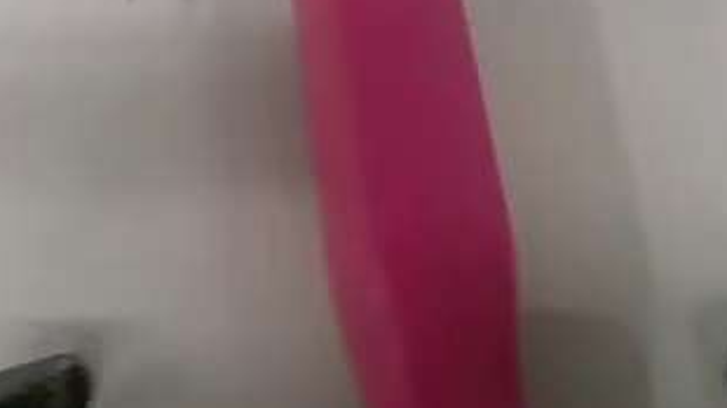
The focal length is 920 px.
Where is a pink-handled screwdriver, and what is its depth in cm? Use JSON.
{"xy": [418, 266], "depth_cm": 9.3}
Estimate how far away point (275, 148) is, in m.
0.117
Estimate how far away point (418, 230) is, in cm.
9.4
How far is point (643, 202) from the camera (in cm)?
11.8
